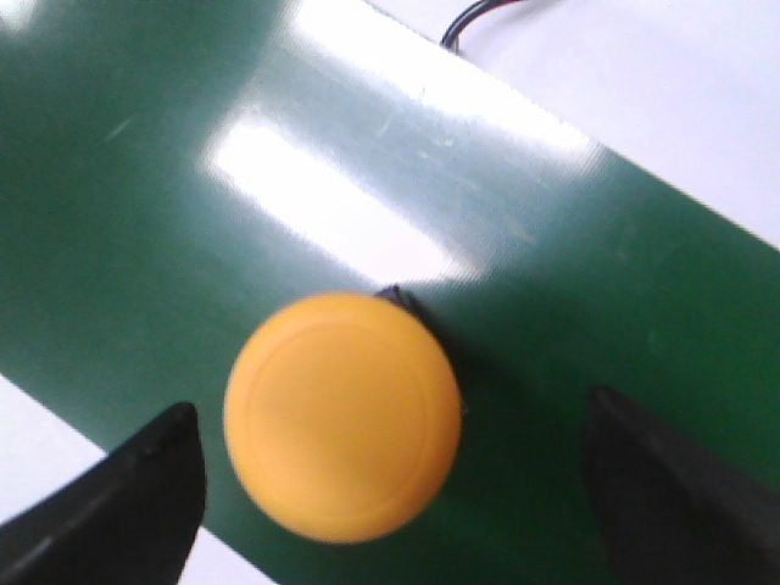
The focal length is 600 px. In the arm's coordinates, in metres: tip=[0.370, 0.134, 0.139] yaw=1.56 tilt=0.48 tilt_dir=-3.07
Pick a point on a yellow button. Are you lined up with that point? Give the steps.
Yellow button: pixel (344, 414)
Going straight down, the gripper lands at: (401, 443)
Gap right in the picture ≈ -0.009 m
Gap up in the picture ≈ 0.007 m
Picture right, in the arm's axes = (cos(yaw), sin(yaw)) = (cos(1.56), sin(1.56)) = (0.011, 1.000)
Picture up, in the arm's axes = (-sin(yaw), cos(yaw)) = (-1.000, 0.011)
Move = gap right × picture right + gap up × picture up = -0.009 × (0.011, 1.000) + 0.007 × (-1.000, 0.011) = (-0.007, -0.009) m
Target = tip + move = (0.370, 0.134) + (-0.007, -0.009) = (0.363, 0.125) m
Length of the move = √((-0.007)² + (-0.009)²) = 0.011 m
Lined up (within 0.02 m)? 0.011 < 0.02, so yes
